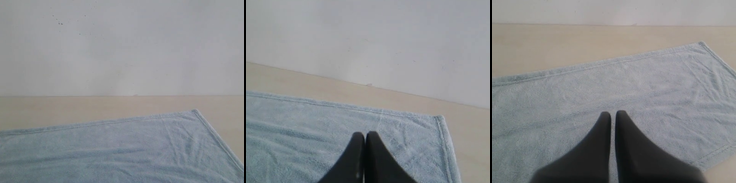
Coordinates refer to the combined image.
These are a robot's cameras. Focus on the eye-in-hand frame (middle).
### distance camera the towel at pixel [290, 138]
46.3 cm from the camera.

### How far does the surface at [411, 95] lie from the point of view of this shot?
Its depth is about 69.6 cm.

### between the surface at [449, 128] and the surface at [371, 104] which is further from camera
It's the surface at [371, 104].

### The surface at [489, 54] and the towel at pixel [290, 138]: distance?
52.1 cm

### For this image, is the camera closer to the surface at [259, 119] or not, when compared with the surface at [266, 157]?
no

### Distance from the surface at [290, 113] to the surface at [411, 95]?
approx 35.2 cm

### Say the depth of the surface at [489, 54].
58.9 cm, roughly.

